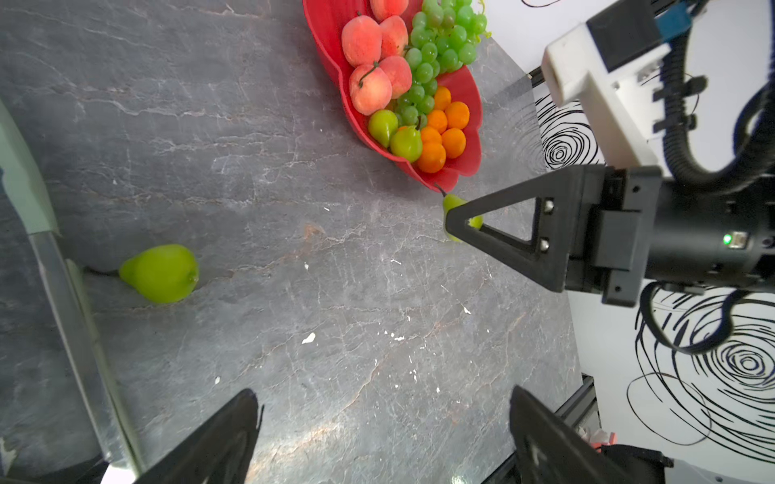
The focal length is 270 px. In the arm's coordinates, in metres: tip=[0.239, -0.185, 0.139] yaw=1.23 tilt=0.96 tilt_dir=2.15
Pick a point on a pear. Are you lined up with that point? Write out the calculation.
Pear: pixel (162, 271)
Going straight down, the gripper lands at: (261, 357)
Error right in the image ~ -0.064 m
Error up in the image ~ 0.047 m
Image right, in the arm's axes = (cos(yaw), sin(yaw)) = (cos(1.23), sin(1.23)) = (0.334, 0.942)
Image up, in the arm's axes = (-sin(yaw), cos(yaw)) = (-0.942, 0.334)
Move = error right * image right + error up * image up = -0.064 * (0.334, 0.942) + 0.047 * (-0.942, 0.334) = (-0.066, -0.045) m
Goal = tip + move = (0.239, -0.185) + (-0.066, -0.045) = (0.173, -0.230) m
Distance to move = sqrt((-0.066)**2 + (-0.045)**2) = 0.080 m
Lined up (within 0.02 m)? 0.080 >= 0.02, so no
